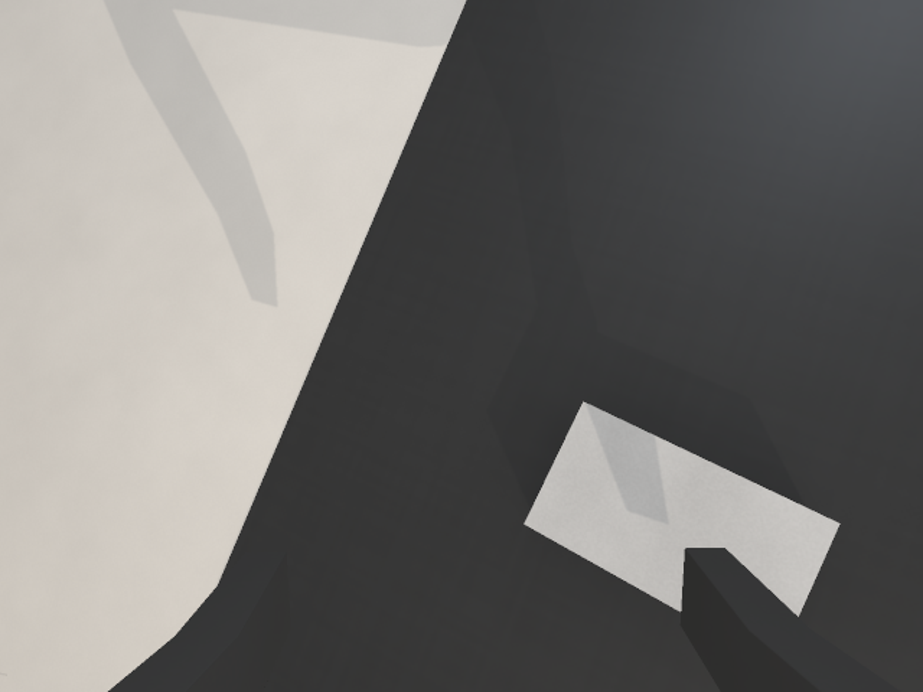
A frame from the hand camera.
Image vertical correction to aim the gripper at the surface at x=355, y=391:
up
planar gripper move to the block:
right by 4.9 centimeters; up by 0.9 centimeters
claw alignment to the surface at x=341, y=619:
left by 4.4 centimeters; down by 4.2 centimeters
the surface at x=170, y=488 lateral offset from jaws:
left by 11.1 centimeters
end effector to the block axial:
2.2 centimeters
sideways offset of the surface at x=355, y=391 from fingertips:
left by 4.2 centimeters
